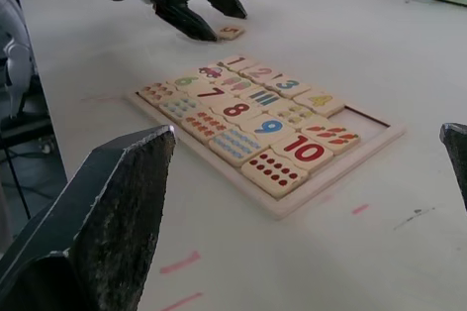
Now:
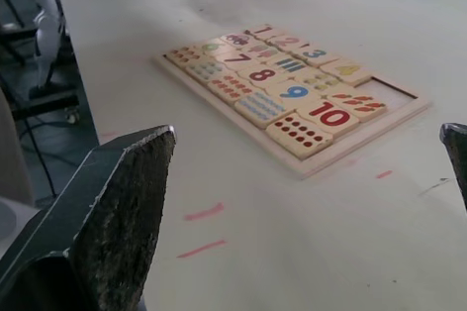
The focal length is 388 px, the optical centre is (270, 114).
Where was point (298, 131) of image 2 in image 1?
[273, 168]
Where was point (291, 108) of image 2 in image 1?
[266, 144]
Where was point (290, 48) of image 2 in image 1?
[263, 79]
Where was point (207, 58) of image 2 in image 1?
[180, 94]
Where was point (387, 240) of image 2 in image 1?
[365, 281]
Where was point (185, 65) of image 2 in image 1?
[158, 103]
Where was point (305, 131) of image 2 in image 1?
[280, 168]
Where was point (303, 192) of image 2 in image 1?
[280, 235]
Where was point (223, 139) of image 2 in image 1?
[198, 181]
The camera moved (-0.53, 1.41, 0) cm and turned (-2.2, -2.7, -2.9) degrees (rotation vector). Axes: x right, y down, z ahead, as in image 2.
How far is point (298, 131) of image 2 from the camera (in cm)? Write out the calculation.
Same point in image 1: (273, 168)
Lens distortion: small
Without the rotation = (273, 168) rotated by (2.2, 2.7, 2.9) degrees = (289, 153)
Parallax in y = 153 - 131 = 22 px
Pixels from centre = 153 - 114 = 39 px
Depth = (focal length × move down - pixels from centre × move ahead) / parallax = (388 × 1.41 - 39 × 0) / 22 = (547.08 - 0) / 22 = 547.08 / 22 = 24.9 cm
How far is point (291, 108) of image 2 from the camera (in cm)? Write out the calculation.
Same point in image 1: (266, 144)
Lens distortion: small
Without the rotation = (266, 144) rotated by (2.2, 2.7, 2.9) degrees = (283, 129)
Parallax in y = 129 - 108 = 21 px
Pixels from centre = 129 - 114 = 15 px
Depth = (focal length × move down - pixels from centre × move ahead) / parallax = (388 × 1.41 - 15 × 0) / 21 = (547.08 - 0) / 21 = 547.08 / 21 = 26.1 cm
